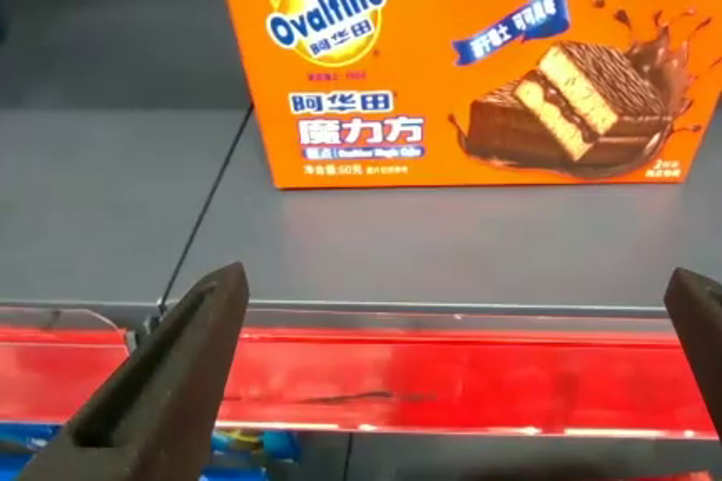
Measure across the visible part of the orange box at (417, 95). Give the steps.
True size ~ 18.8 cm
Edges: (251, 95), (719, 95)
Size in pixels = 719 - 251 = 468 px
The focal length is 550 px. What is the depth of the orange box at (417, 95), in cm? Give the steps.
Distance = focal length * true size / size in pixels = 550 * 18.8 / 468 = 22.1 cm
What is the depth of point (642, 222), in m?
0.24
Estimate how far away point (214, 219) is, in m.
0.24
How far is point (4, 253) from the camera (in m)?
0.23
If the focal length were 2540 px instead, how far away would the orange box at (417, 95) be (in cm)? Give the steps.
Distance = focal length * true size / size in pixels = 2540 * 18.8 / 468 = 102.0 cm
